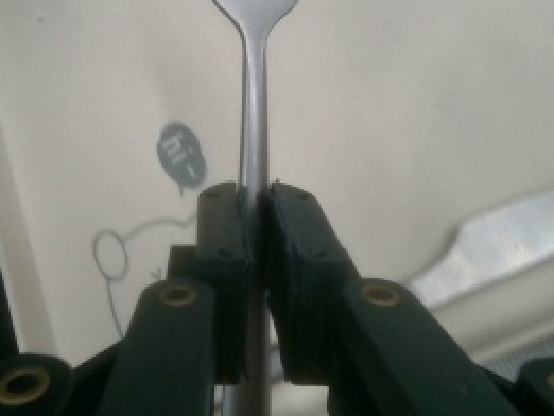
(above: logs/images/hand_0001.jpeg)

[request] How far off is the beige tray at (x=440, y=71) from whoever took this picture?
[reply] About 19.1 cm
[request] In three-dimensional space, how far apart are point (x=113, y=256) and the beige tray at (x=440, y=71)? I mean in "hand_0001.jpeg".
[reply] About 15.2 cm
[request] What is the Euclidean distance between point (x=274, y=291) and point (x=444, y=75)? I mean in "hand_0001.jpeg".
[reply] About 14.0 cm
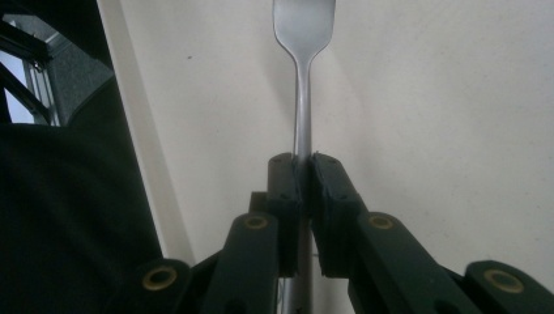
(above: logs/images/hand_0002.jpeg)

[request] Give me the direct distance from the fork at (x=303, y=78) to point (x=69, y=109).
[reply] About 154.5 cm
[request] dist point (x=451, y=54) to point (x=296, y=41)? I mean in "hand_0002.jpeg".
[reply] About 7.9 cm
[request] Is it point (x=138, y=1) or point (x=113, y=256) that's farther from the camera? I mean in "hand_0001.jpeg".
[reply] Point (x=138, y=1)
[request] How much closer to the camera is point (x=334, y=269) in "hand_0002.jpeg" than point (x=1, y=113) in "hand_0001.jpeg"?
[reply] 13.5 cm
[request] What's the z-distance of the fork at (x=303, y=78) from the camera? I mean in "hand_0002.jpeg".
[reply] About 9.7 cm
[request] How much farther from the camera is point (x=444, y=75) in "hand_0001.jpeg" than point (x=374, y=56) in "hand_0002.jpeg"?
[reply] 5.0 cm
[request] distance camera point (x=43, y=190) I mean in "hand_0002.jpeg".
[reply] About 18.4 cm
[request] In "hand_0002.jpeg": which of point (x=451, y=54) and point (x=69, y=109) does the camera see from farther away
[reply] Point (x=69, y=109)
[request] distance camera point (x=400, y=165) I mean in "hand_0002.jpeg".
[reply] About 12.9 cm
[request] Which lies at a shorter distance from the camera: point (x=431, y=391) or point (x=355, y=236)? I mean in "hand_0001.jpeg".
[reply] Point (x=431, y=391)
